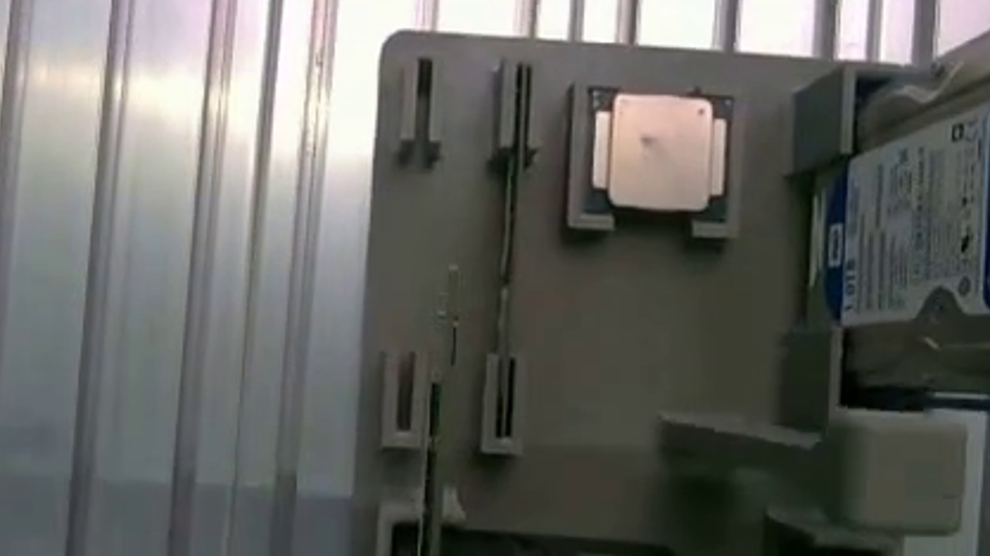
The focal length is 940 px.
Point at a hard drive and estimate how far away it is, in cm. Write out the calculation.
Location: (967, 238)
Edge pixels: (971, 41), (971, 393)
Apparent size = 393 - 41 = 352 px
True size: about 10.1 cm
Depth = focal length * true size / apparent size = 940 * 10.1 / 352 = 27.0 cm
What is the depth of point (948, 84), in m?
0.274
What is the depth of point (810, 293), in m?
0.351
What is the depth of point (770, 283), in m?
0.358
